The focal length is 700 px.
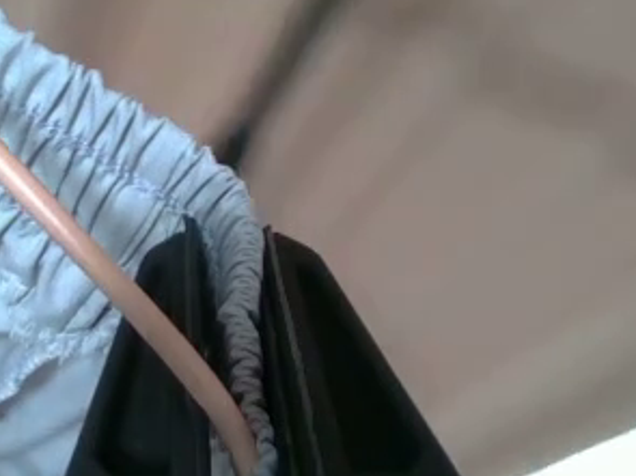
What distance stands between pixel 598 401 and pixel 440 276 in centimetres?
23.9

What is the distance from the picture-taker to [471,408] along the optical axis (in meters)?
1.049

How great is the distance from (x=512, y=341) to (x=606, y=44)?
38.6 centimetres

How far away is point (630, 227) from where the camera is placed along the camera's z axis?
825 millimetres

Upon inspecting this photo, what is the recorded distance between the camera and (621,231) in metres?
0.834

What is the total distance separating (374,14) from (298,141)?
0.186 m

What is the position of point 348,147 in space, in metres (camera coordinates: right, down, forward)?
(0.031, -0.107, 0.861)

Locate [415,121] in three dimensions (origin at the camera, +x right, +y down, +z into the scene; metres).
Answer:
(0.102, -0.129, 0.824)

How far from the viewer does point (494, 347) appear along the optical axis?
977mm

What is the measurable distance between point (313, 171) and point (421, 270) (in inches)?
8.26

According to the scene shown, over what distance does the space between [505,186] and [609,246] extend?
0.129 metres

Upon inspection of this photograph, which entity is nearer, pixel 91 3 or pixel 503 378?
pixel 91 3

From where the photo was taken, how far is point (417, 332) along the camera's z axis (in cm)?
104.2

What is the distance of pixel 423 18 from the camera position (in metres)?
0.729

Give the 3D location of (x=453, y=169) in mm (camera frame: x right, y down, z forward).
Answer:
(153, -79, 873)

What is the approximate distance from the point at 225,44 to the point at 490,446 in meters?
0.687

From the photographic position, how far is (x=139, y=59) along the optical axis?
2.569 ft

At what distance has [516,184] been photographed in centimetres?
88.0

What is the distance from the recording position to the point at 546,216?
0.870 m
